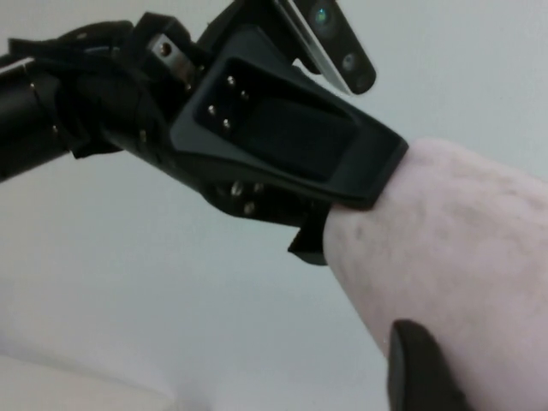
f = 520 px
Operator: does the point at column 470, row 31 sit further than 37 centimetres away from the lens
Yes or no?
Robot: Yes.
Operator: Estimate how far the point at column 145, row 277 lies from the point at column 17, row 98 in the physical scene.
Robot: Around 61.9 centimetres.
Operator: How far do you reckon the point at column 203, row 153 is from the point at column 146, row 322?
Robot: Around 77.4 centimetres.
